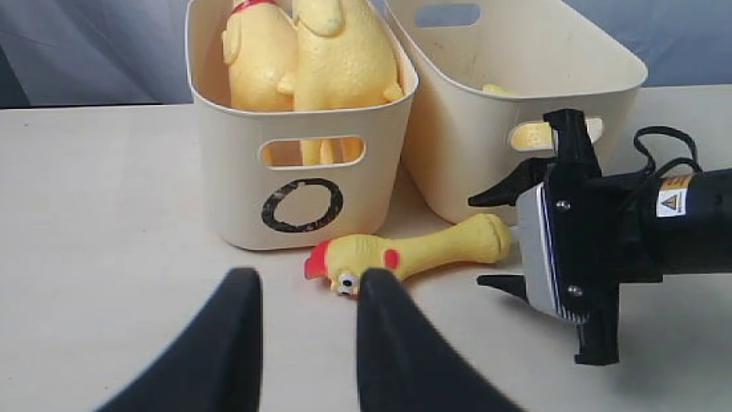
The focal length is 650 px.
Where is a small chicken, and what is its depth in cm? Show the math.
Position in the image: (480, 241)
Endpoints: (306, 276), (506, 228)
Size in pixels = sqrt((506 - 306)**2 + (276 - 228)**2) = 206 px
Real size ~ 16.7 cm
Distance from the camera = focal length * real size / size in pixels = 650 * 16.7 / 206 = 52.7 cm
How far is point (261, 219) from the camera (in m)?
0.518
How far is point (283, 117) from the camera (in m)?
0.455
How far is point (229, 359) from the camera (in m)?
0.085
